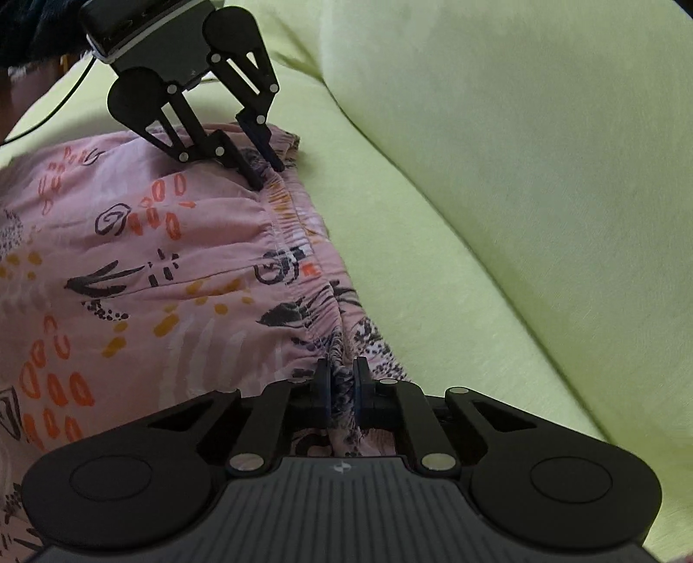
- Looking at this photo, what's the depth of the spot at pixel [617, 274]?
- 15.9 cm
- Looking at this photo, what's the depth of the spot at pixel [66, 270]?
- 13.7 cm
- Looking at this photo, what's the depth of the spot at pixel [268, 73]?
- 21.2 cm
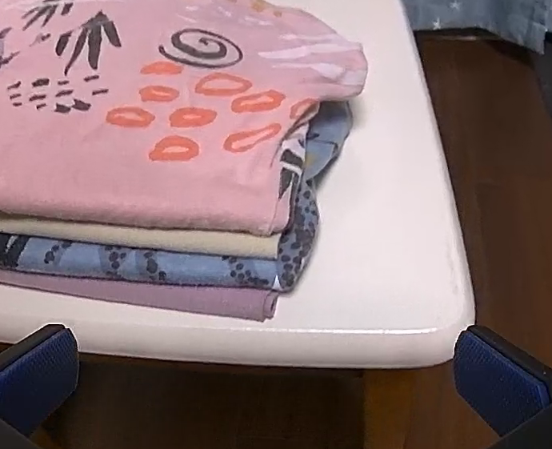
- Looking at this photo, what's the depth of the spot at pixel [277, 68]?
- 26.5 cm
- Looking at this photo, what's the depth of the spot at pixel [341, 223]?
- 26.3 cm
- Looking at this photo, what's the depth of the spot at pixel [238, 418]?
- 65.4 cm
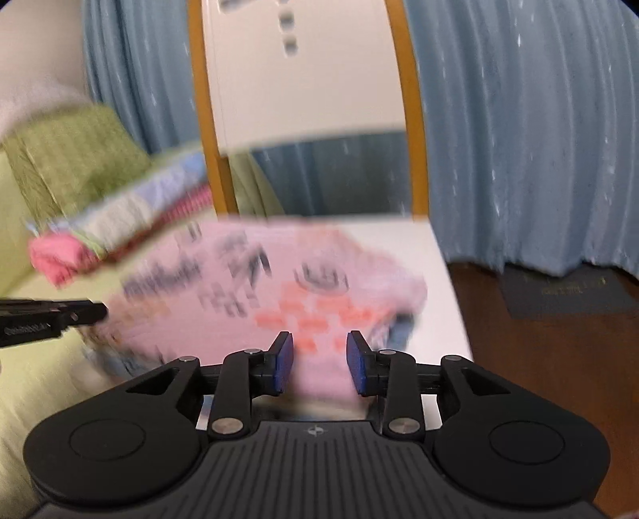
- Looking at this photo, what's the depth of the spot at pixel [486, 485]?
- 3.6 cm
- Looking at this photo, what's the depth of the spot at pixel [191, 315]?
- 19.3 cm
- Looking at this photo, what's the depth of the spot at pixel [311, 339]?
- 18.2 cm
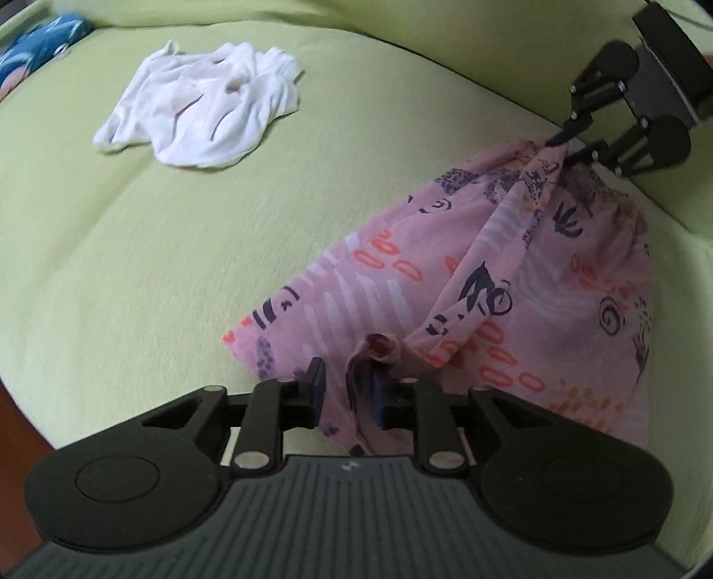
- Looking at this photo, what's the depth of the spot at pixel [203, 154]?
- 22.6 cm
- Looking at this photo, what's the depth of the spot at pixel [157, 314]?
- 18.0 cm
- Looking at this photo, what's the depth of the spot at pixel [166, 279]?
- 19.1 cm
